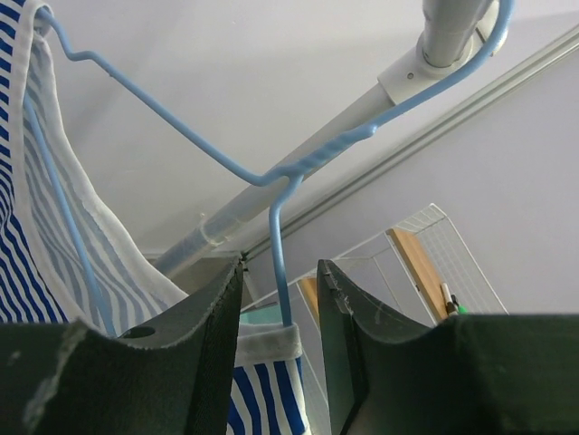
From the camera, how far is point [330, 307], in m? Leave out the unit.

0.106

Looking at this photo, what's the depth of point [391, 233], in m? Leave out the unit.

0.524

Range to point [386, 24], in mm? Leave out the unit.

423

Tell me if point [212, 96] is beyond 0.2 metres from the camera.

Yes

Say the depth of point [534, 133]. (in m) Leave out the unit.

0.680

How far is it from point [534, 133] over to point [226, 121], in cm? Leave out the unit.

59.9

